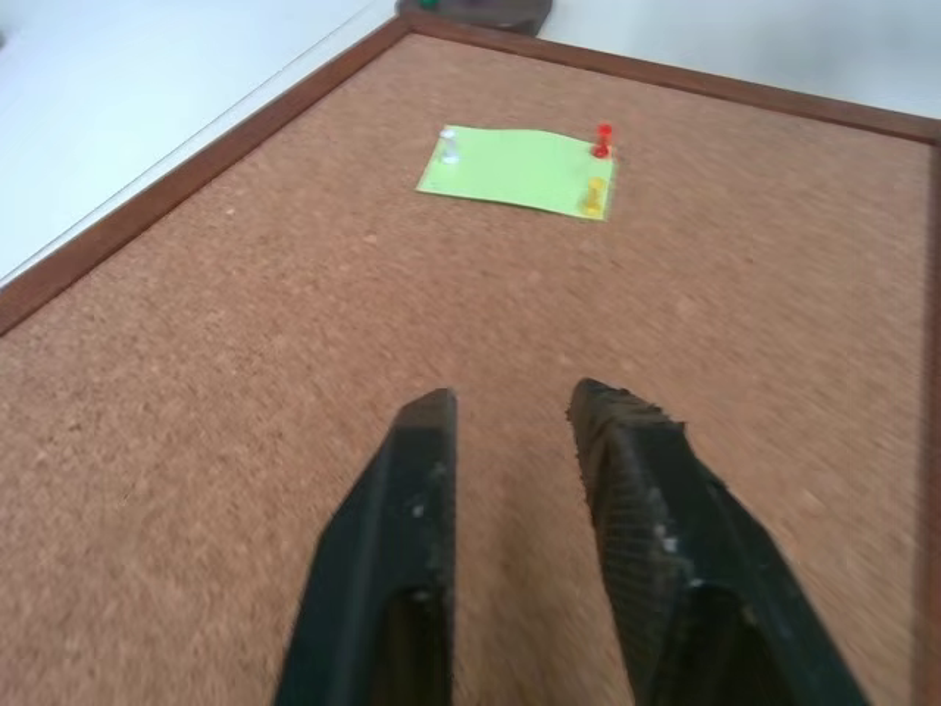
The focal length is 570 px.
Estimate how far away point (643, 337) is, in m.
0.18
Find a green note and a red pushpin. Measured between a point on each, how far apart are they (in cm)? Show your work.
Green note: at (524, 168), depth ≈ 23.6 cm
Red pushpin: at (603, 150), depth ≈ 23.8 cm
Offset across the image ≈ 3.5 cm
Depth offset = 23.8 - 23.6 = 0.2 cm
Straight-line distance = √(offset across the image² + depth offset²) = √(3.5² + 0.2²) = 3.5 cm
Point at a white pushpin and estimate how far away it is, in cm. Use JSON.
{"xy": [449, 155], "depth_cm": 24.4}
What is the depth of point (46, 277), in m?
0.20
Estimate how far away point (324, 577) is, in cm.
6.2
